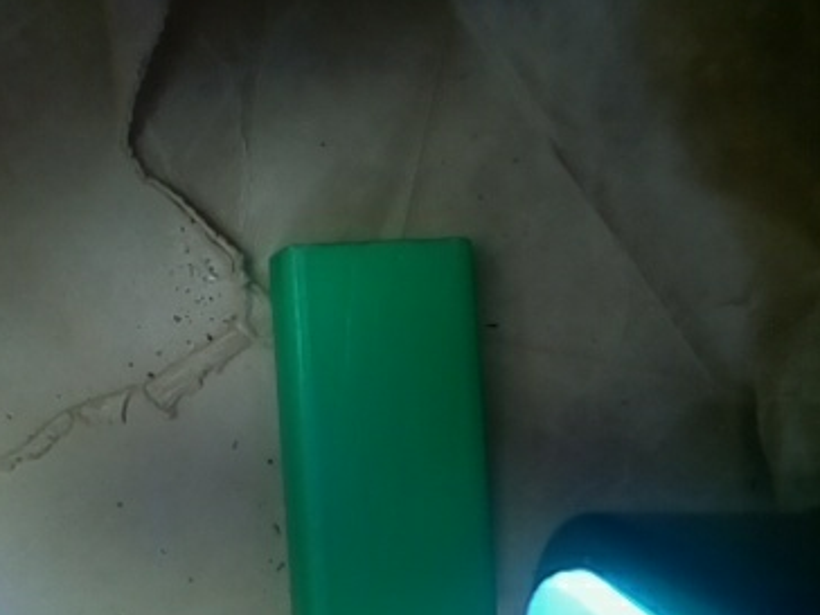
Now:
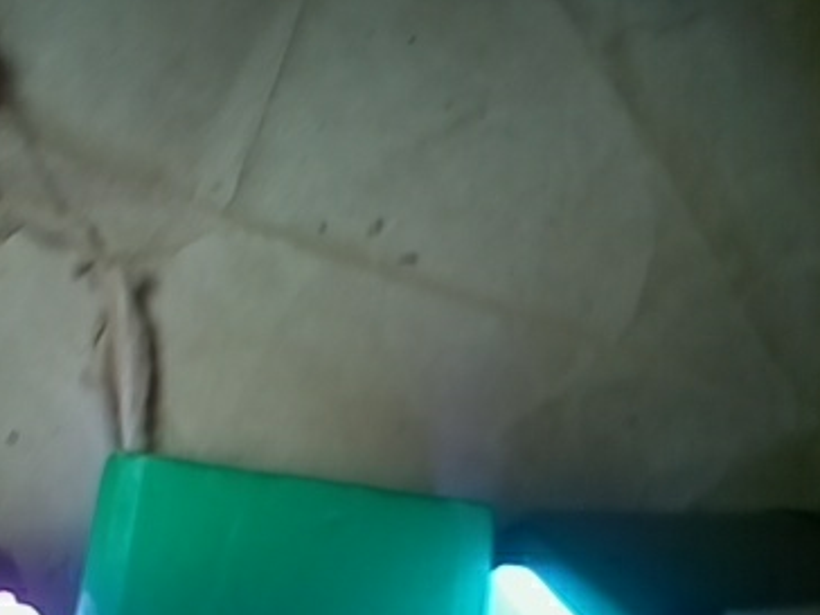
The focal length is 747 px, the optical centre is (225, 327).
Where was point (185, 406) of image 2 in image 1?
hidden
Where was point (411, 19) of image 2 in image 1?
[477, 181]
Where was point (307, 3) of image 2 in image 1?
[413, 177]
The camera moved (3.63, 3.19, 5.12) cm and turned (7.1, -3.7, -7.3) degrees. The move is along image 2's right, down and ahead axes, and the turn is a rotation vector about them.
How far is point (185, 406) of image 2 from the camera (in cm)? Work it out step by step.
Same point in image 1: hidden, so can't triangulate
Depth by eye ~ 8.2 cm
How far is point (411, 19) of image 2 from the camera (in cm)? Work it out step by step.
Same point in image 1: (477, 181)
Lens distortion: small
Without the rotation = (477, 181) rotated by (-7.1, 3.7, 7.3) degrees = (539, 309)
Disparity in y = 309 - 19 = 290 px
Pixels from centre = 309 - 327 = -18 px
Depth = (focal length * move down - pixels from centre * move ahead) / disparity = (747 * 3.19 - (-18) * 5.12) / 290 = (2382.93 - (-92.16)) / 290 = 2475.09 / 290 = 8.5 cm
